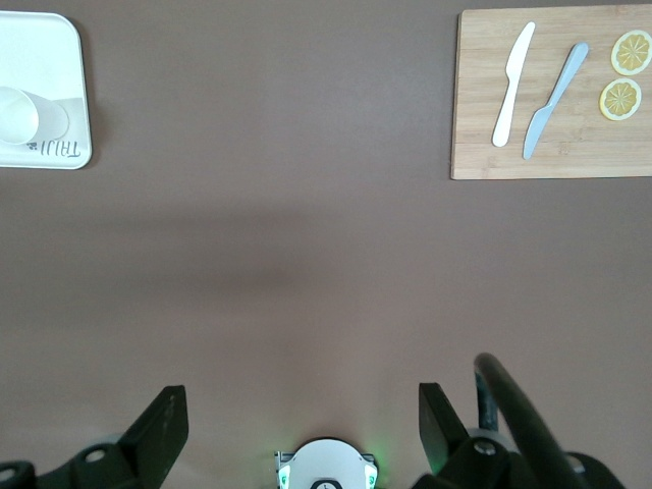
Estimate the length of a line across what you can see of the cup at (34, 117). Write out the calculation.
Real span ≈ 6.4 cm
Endpoints: (34, 94), (34, 141)
Span in the image = 141 - 94 = 47 px
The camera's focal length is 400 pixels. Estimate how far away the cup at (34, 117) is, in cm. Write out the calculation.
Depth = focal length · real span / span in the image = 400 · 6.4 / 47 = 54.5 cm
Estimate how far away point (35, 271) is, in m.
0.667
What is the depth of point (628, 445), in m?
0.738
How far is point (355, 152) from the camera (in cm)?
61.6
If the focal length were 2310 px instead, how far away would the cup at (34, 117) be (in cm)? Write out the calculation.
Depth = focal length · real span / span in the image = 2310 · 6.4 / 47 = 314.6 cm
